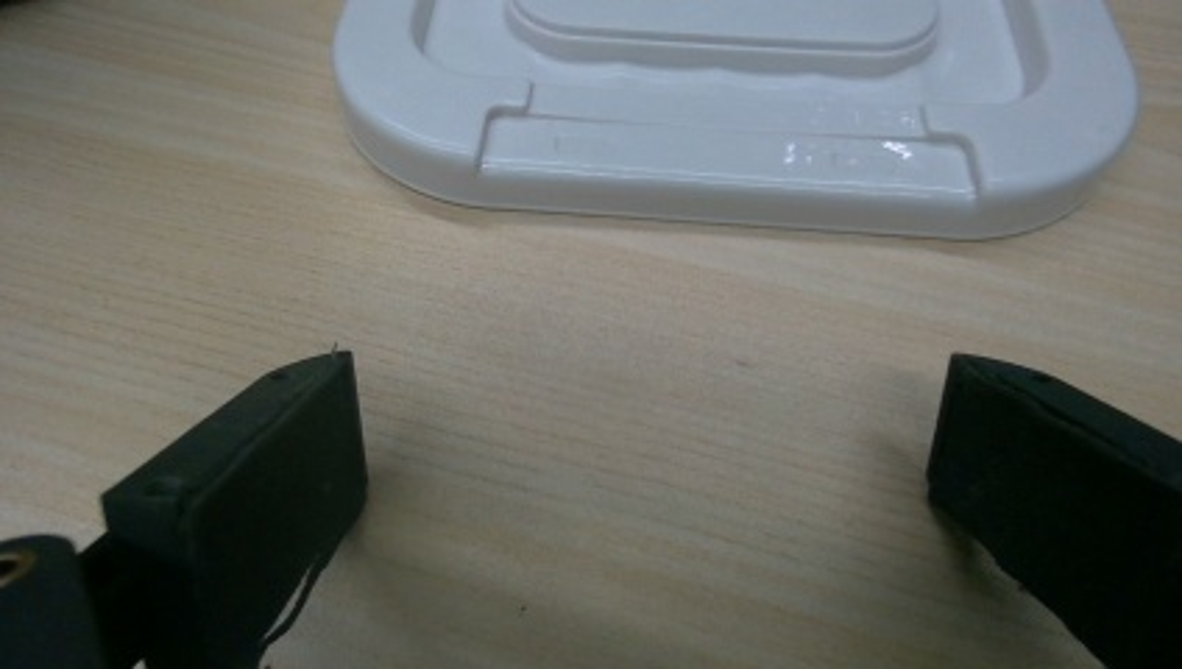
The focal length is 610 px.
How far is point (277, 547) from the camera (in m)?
0.064
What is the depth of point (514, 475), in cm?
9.9
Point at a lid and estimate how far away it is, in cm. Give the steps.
Position in the image: (726, 137)
Opposite edges: (347, 119), (1136, 119)
Apparent size = 1136 − 347 = 789 px
True size ≈ 15.6 cm
Depth = focal length × true size / apparent size = 610 × 15.6 / 789 = 12.1 cm
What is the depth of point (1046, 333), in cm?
11.1
